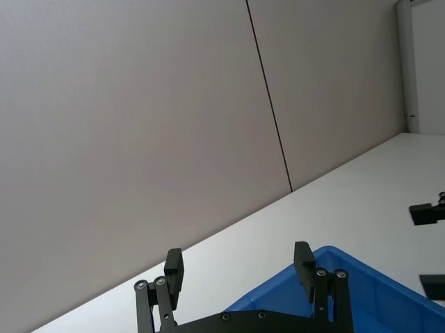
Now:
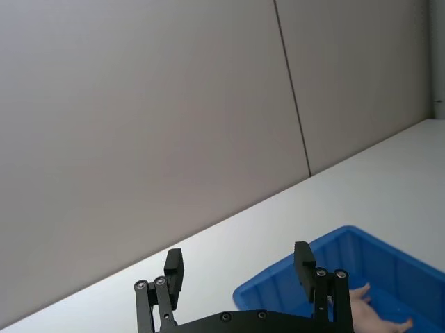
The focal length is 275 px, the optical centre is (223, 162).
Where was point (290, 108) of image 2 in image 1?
[270, 125]
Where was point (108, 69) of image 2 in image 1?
[82, 87]
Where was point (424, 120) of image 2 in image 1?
[398, 134]
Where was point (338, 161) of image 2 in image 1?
[318, 176]
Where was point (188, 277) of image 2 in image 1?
hidden
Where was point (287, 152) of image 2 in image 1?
[268, 169]
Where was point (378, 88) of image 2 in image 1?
[354, 104]
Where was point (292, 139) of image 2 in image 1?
[272, 155]
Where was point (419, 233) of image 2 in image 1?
[397, 250]
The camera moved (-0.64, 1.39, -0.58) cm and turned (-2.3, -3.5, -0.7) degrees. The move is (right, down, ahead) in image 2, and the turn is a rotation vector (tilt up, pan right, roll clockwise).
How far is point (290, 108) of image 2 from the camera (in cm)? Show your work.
Match in image 1: (270, 125)
Lens distortion: small
Without the rotation = (270, 125) rotated by (2.3, 3.5, 0.7) degrees = (288, 114)
Shift in y = 114 - 108 = 6 px, too small to triangulate
Depth: about 60.2 cm
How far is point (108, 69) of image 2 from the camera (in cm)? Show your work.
Match in image 1: (82, 87)
Lens distortion: small
Without the rotation = (82, 87) rotated by (2.3, 3.5, 0.7) degrees = (102, 76)
Shift in y = 76 - 69 = 7 px, too small to triangulate
Depth: about 44.5 cm
